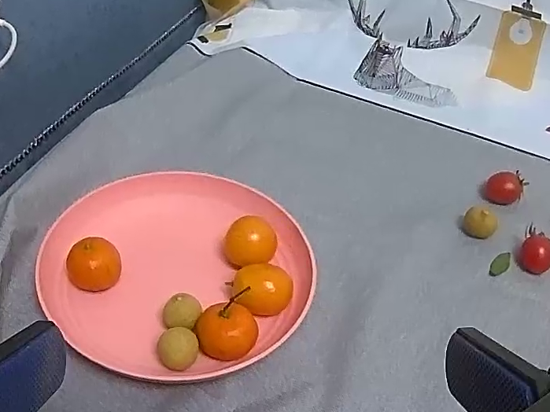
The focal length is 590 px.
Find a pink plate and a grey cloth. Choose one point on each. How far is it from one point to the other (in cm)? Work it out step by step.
Pink plate: at (104, 348), depth ≈ 37.3 cm
Grey cloth: at (382, 410), depth ≈ 35.4 cm
Difference across the image ≈ 18.4 cm
Depth difference = 37.3 − 35.4 = 1.9 cm
Total distance = √(difference across the image² + depth difference²) = √(18.4² + 1.9²) = 18.5 cm
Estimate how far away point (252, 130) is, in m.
0.58
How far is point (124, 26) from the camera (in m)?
0.59
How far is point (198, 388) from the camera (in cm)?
35.9
